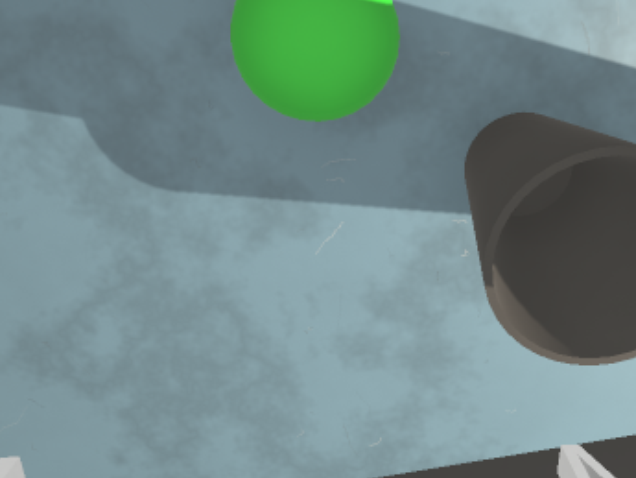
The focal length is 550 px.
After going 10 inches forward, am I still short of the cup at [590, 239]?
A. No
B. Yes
A
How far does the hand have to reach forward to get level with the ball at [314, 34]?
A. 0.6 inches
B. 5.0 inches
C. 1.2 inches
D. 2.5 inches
B
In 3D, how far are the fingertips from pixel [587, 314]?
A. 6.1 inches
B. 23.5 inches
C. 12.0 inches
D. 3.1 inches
A
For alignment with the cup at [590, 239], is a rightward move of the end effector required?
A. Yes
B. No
A
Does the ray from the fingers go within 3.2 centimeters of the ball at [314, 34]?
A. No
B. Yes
A
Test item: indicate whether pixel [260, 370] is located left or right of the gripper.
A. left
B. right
A
